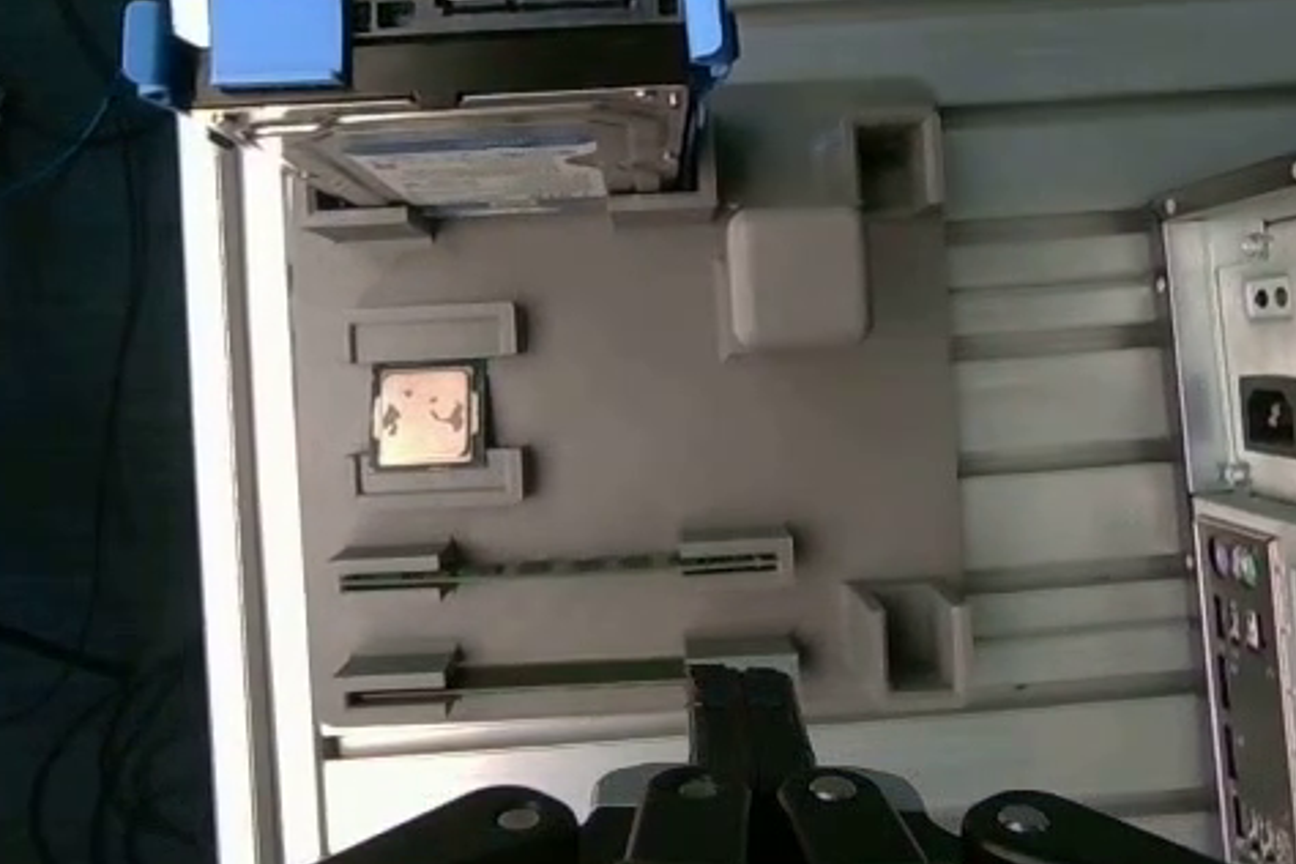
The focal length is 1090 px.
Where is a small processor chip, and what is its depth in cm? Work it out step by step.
Position in the image: (422, 408)
Edges: (372, 418), (479, 414)
Size in pixels = √((479 - 372)² + (418 - 414)²) = 107 px
Physical size ≈ 3.4 cm
Distance from the camera = focal length × physical size / size in pixels = 1090 × 3.4 / 107 = 34.6 cm
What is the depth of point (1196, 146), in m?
0.373
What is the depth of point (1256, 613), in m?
0.326
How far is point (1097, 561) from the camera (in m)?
0.366
